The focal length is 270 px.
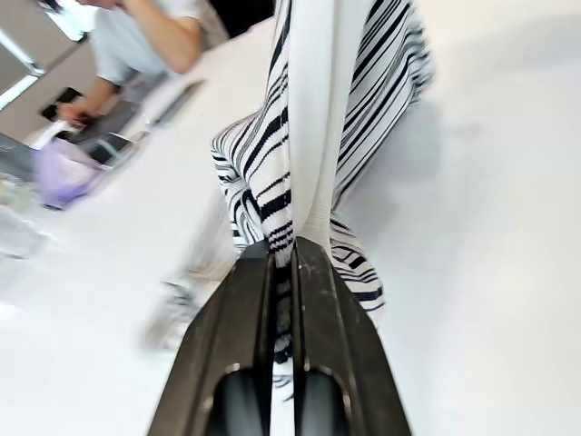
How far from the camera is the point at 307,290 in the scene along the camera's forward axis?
0.065 m

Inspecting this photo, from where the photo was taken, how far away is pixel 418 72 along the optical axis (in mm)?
212

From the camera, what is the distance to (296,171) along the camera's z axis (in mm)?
89

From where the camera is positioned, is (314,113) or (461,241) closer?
(314,113)

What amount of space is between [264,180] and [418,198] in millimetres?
163

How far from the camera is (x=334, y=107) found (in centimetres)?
9.5

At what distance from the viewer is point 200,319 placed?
6.2 cm

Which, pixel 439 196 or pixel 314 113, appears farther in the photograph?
pixel 439 196

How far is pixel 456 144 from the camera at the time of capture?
226 millimetres

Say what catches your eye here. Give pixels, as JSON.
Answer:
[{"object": "purple bag", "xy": [58, 172]}]

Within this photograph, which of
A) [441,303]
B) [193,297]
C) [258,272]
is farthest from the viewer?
[193,297]

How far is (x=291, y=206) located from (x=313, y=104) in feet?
0.112

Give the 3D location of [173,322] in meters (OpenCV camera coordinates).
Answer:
(-0.108, 0.082, 0.250)

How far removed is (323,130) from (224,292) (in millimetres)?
61

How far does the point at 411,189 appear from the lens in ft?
0.721

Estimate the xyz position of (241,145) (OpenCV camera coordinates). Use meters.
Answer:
(-0.021, -0.036, 0.113)

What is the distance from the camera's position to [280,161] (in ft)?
0.284

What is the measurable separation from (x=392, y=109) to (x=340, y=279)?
18.0cm
